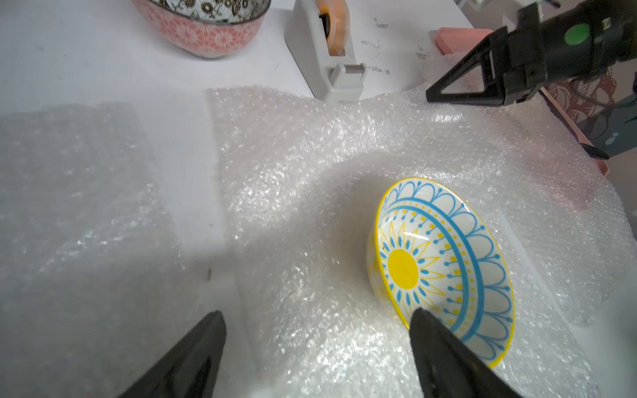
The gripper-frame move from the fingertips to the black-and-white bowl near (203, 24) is 8.2 centimetres to the left, 11.9 centimetres up and 13.4 centimetres forward.
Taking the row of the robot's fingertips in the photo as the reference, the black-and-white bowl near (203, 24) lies above it.
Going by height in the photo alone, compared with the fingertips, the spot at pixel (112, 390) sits lower.
